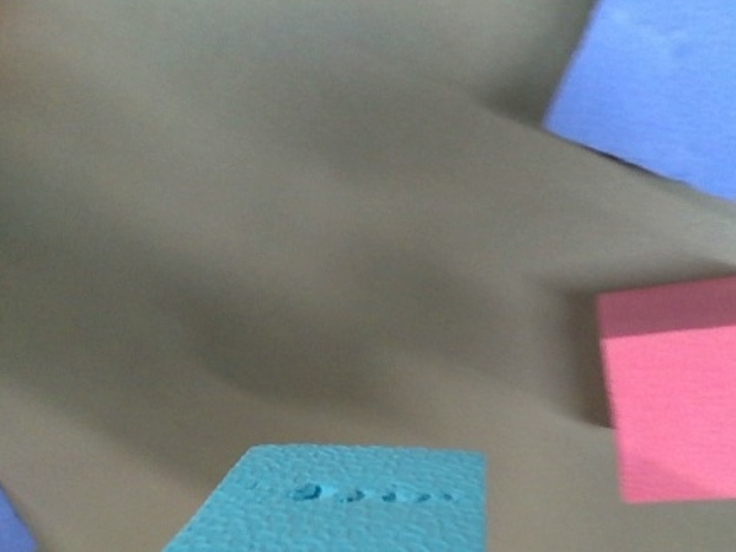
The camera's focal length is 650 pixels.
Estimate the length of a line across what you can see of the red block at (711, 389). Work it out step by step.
True span ≈ 7.9 cm
Edges: (704, 279), (718, 499)
Apparent span = √((718 − 704)² + (499 − 279)²) = 220 px
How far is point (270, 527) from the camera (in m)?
0.124
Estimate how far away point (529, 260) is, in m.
0.261
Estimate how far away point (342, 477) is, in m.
0.144
